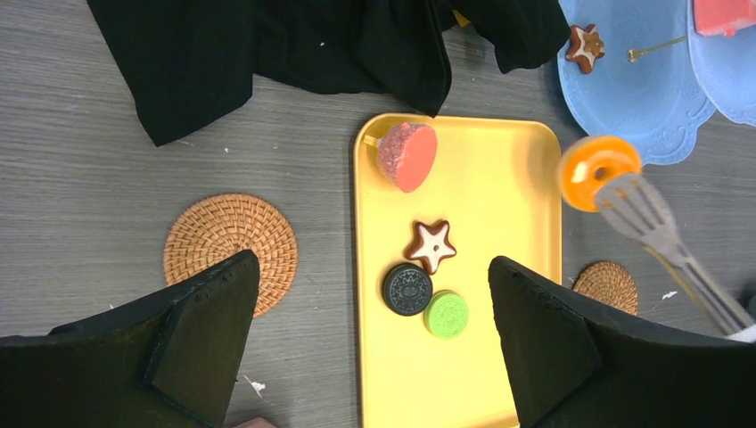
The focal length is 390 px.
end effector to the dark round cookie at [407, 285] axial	8.6 cm
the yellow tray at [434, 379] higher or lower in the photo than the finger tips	lower
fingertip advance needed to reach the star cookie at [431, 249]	11.5 cm
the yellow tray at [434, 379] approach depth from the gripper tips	3.2 cm
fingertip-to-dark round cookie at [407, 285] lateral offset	right 2.8 cm
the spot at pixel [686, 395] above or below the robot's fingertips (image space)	below
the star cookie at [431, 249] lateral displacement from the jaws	right 5.1 cm
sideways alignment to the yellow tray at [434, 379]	right 5.6 cm
